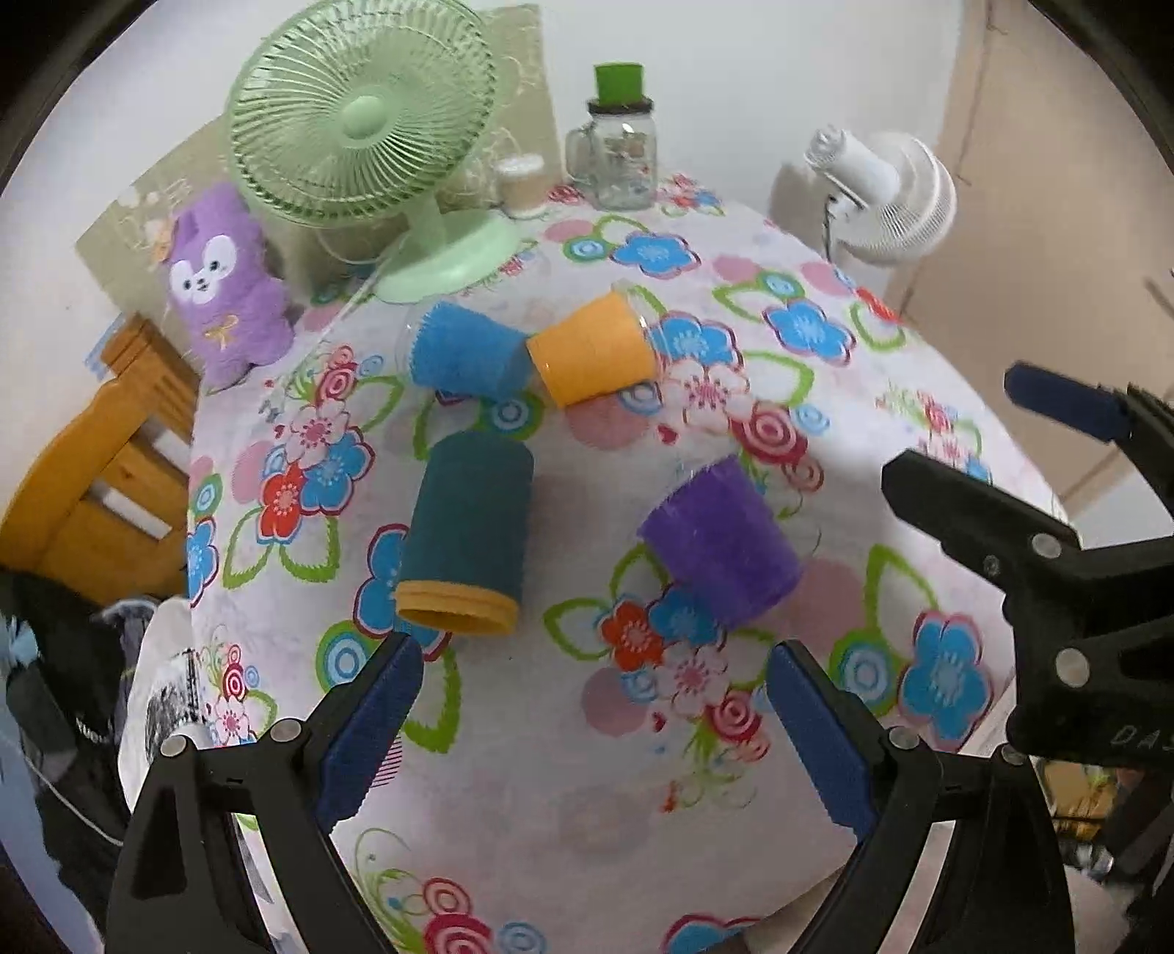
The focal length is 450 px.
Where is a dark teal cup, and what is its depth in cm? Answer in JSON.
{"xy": [469, 529], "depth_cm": 22.5}
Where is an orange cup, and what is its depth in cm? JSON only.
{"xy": [591, 358], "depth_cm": 27.6}
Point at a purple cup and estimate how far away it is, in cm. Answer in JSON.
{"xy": [723, 540], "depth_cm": 20.7}
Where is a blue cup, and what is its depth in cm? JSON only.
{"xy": [466, 357], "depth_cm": 28.7}
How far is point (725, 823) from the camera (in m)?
0.194
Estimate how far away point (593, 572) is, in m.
0.266
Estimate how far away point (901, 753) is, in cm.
6.1
